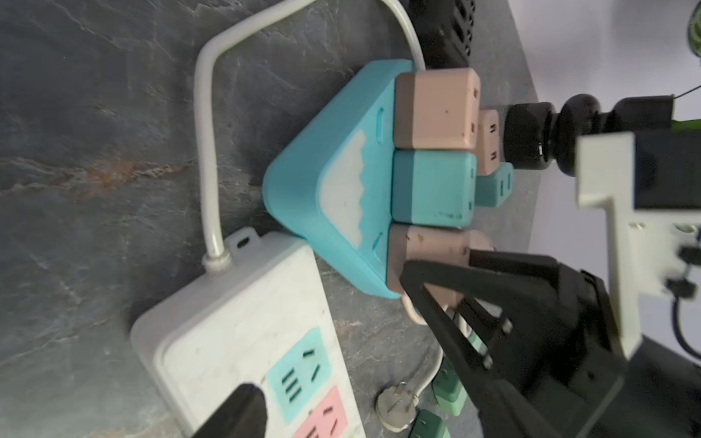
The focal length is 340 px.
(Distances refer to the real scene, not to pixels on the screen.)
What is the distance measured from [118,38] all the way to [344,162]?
0.096 m

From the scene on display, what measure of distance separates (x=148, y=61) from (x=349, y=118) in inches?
3.38

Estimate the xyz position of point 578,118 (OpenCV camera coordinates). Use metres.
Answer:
(0.290, -0.119, 0.412)

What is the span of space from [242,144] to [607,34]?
549 mm

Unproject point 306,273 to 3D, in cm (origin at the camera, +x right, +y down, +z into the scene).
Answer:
(-2.1, 2.5, 16.9)

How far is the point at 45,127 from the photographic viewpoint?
0.381 ft

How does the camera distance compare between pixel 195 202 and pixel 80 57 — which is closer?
pixel 80 57

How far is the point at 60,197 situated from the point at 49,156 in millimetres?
13

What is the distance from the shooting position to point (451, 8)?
0.240 m

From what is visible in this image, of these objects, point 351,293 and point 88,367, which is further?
point 351,293

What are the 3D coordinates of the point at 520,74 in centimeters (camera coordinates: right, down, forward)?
(26.2, -20.7, 50.0)

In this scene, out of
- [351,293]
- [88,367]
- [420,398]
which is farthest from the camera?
[420,398]

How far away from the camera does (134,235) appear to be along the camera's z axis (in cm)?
14.0

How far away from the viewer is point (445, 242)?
186 mm

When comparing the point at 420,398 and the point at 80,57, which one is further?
the point at 420,398

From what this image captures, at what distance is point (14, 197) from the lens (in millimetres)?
113

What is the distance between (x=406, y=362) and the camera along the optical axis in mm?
320

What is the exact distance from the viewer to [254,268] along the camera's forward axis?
15.2cm

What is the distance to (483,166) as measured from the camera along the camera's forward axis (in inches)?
8.97

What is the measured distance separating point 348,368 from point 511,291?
0.478 feet

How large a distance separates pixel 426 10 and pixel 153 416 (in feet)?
0.895

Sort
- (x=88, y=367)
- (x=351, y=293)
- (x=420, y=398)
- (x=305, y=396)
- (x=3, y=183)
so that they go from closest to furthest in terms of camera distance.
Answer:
(x=3, y=183) < (x=88, y=367) < (x=305, y=396) < (x=351, y=293) < (x=420, y=398)

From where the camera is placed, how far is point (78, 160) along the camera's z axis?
0.406ft
